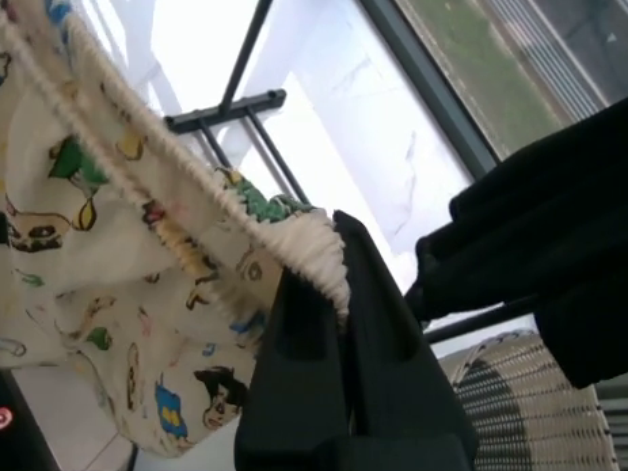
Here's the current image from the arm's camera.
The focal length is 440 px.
The distance between the lens and the spot at pixel (269,181) is 109.7 centimeters.
Straight-line distance, the spot at pixel (269,181) to the spot at pixel (210,61): 37.3 centimeters.
From the spot at pixel (40,433) to the spot at pixel (536,455) it is 76.1 centimeters.
From the viewpoint of this photo, the spot at pixel (40,433) is 56.8 centimeters away.
Looking at the spot at pixel (160,26) and the spot at pixel (568,399), what sits nearer the lens is the spot at pixel (568,399).
Of the spot at pixel (210,61) and the spot at pixel (536,455), the shallower in depth is the spot at pixel (536,455).
The distance from the spot at pixel (160,26) to the spot at pixel (568,399) is 121.7 centimeters.
